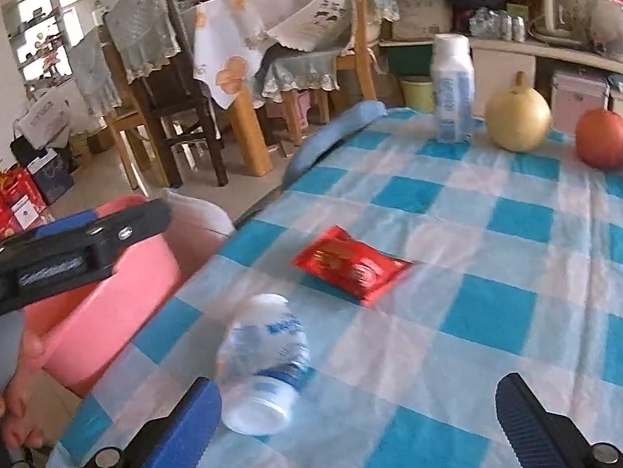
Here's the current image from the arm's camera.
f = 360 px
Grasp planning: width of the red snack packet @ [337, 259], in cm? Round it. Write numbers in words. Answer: Four centimetres.
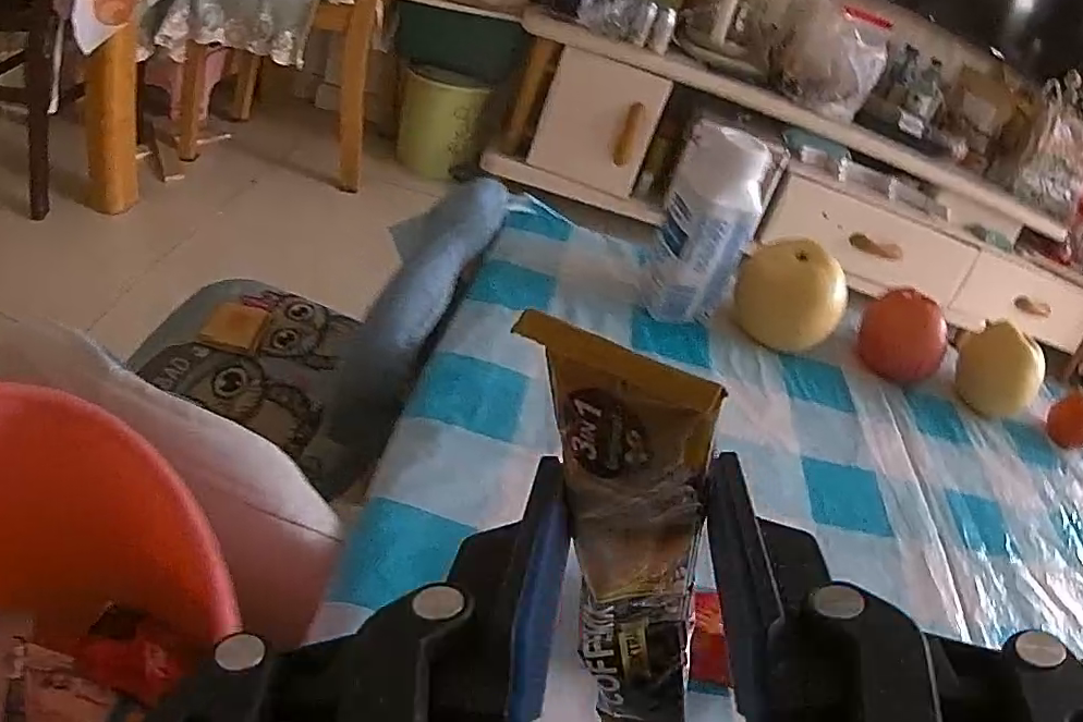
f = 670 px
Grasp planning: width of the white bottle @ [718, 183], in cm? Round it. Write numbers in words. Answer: Six centimetres.
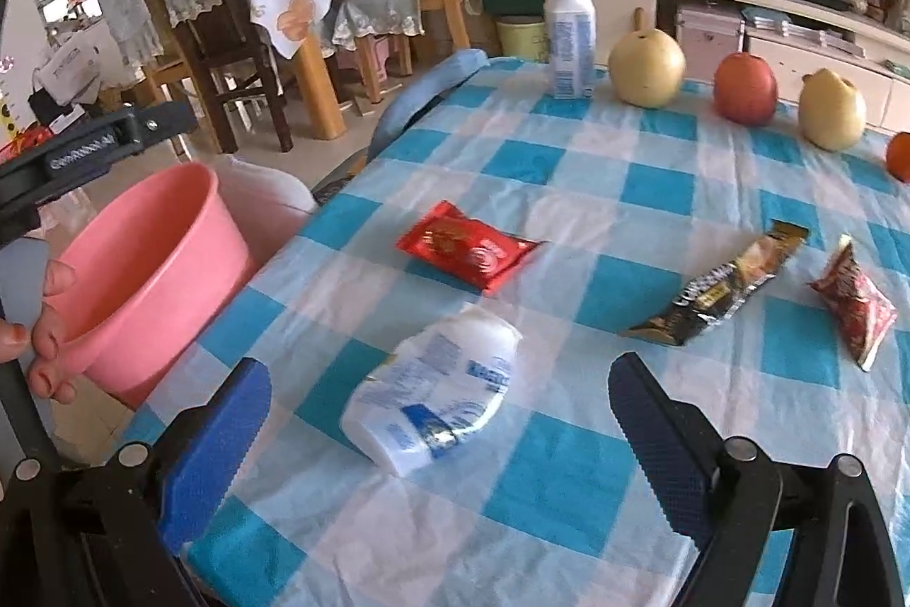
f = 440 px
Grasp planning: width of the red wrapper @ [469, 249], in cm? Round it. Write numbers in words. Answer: Four centimetres.
